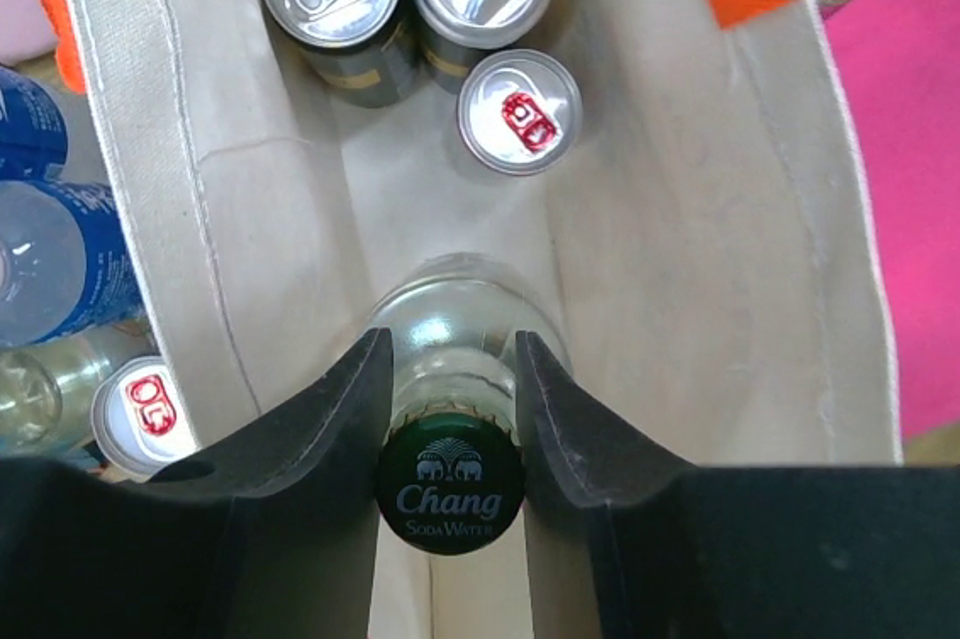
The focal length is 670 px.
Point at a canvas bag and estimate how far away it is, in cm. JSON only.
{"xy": [694, 250], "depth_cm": 25.7}
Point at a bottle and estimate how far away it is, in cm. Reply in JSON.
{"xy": [31, 255], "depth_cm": 22.6}
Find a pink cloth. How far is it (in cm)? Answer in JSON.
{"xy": [928, 43], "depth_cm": 39.8}
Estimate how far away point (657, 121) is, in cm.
25.2
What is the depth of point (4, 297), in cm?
21.9
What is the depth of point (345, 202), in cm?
38.4
